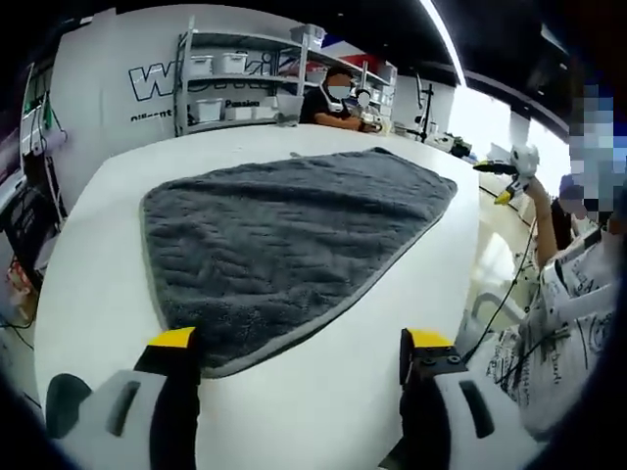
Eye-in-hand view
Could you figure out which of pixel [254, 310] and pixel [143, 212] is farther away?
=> It would be pixel [143, 212].
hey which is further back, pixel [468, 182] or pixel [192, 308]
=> Pixel [468, 182], I'd say.
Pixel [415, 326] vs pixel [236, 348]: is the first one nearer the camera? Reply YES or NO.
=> NO
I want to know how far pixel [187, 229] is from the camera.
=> About 7.8 in.
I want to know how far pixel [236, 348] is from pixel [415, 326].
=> Somewhere around 5.2 in.
